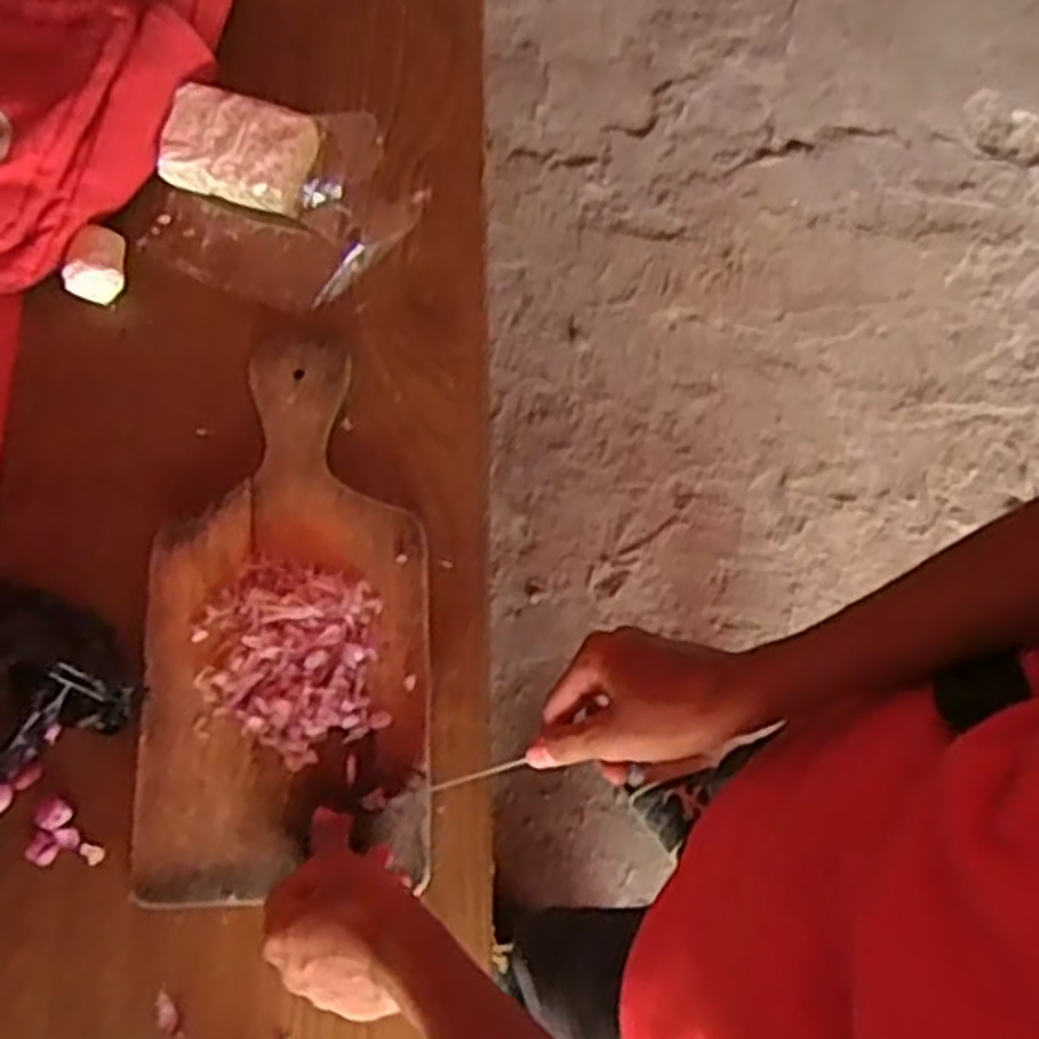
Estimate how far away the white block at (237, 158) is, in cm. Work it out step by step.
Edges: (163, 129), (312, 170)
True span ≈ 10.6 cm
Span in pixels = √((312 - 163)² + (170 - 129)²) = 155 px
Focal length ≈ 1040 px
Depth = focal length × true span / span in pixels = 1040 × 10.6 / 155 = 71.1 cm
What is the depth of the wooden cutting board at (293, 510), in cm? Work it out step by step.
Edges: (264, 341), (264, 900)
True span ≈ 33.9 cm
Span in pixels = 900 - 341 = 559 px
Depth = focal length × true span / span in pixels = 1040 × 33.9 / 559 = 63.1 cm
